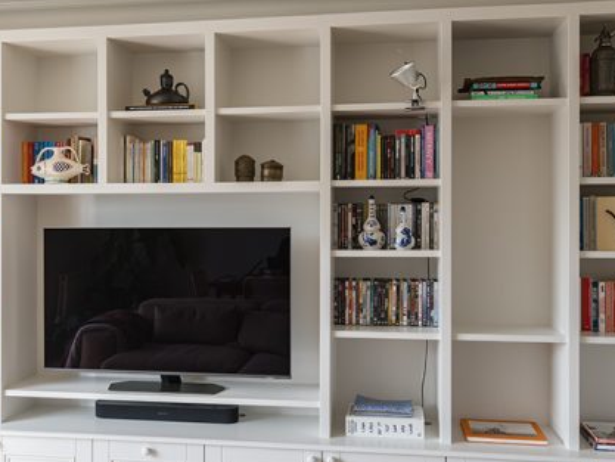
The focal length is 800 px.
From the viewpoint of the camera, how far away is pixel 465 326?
3607 millimetres

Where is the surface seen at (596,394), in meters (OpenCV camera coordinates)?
(1.29, 0.73, 3.64)

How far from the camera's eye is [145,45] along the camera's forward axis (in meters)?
3.67

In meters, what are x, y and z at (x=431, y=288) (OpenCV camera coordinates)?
(0.53, 0.25, 3.48)

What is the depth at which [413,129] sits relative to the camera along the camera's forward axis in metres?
3.70

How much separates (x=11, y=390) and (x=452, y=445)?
6.56 ft

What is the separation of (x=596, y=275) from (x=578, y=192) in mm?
495

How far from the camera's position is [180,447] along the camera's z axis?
3.38 metres

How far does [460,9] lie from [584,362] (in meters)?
1.65

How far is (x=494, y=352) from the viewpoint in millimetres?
3697

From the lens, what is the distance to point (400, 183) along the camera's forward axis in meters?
3.34

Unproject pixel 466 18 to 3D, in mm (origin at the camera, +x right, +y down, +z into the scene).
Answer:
(653, -881, 3353)

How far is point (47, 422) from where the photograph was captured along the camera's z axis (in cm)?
359

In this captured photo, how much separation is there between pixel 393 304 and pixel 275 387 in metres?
0.73

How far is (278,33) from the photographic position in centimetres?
349

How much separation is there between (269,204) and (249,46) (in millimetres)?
745

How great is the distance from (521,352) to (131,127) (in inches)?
82.1

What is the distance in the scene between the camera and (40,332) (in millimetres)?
3946
